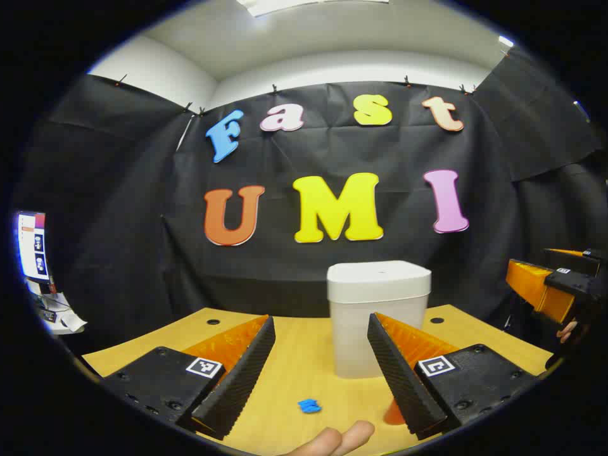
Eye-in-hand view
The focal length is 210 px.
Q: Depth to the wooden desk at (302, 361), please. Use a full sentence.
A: Looking through the camera, the wooden desk at (302, 361) is about 15.4 in away.
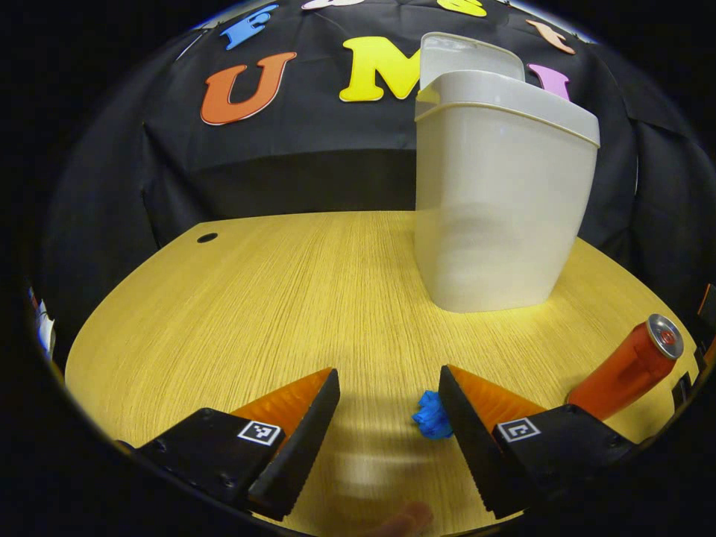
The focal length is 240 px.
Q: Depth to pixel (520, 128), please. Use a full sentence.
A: Looking through the camera, pixel (520, 128) is about 4.8 in away.
